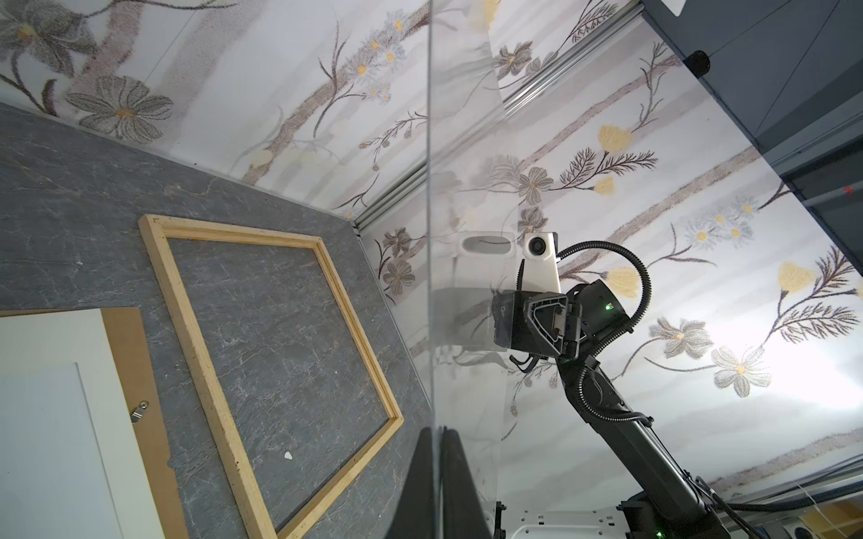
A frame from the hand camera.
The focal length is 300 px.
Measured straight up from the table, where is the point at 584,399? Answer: Approximately 375 mm
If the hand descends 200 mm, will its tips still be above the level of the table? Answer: Yes
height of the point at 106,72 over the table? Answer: Approximately 67 mm
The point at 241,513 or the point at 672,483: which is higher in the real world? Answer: The point at 672,483
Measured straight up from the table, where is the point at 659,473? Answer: Approximately 408 mm
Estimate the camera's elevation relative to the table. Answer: Approximately 410 mm
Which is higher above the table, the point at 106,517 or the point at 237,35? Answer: The point at 237,35
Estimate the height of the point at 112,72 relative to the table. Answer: Approximately 71 mm
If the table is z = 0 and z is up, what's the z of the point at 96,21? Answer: Approximately 120 mm
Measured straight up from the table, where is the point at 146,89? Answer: Approximately 72 mm
